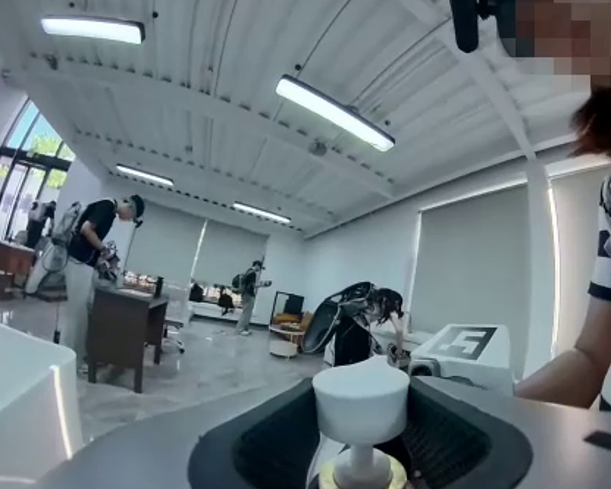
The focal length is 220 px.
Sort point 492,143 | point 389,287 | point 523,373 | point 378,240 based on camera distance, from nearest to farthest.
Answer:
1. point 523,373
2. point 492,143
3. point 389,287
4. point 378,240

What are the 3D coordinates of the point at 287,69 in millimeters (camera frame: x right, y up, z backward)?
(-236, 1600, -1832)

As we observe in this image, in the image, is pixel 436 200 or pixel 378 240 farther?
pixel 378 240

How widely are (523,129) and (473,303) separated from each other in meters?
1.794

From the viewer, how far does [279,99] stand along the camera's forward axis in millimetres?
2193

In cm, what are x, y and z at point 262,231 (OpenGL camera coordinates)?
(-102.3, 31.5, -536.1)

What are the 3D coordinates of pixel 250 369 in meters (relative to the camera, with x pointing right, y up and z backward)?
(-0.735, -1.509, -2.526)

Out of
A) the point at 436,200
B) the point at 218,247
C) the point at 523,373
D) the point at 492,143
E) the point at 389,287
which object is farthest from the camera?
the point at 218,247

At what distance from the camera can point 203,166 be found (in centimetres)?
394.8

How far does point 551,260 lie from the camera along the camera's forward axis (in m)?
1.161

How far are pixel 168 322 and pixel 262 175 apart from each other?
2697 mm

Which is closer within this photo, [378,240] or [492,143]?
[492,143]

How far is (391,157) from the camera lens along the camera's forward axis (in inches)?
101.69

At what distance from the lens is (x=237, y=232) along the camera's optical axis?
535.3 cm

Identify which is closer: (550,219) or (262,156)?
(550,219)

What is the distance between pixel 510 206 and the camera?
167.7 cm

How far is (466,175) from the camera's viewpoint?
226.9 cm

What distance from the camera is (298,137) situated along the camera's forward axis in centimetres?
257.6

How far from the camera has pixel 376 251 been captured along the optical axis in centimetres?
350.4

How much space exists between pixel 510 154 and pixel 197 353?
440.2 centimetres

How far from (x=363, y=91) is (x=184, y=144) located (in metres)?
2.888

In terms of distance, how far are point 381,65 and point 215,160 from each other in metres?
3.018

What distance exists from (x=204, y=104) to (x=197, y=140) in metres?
1.101
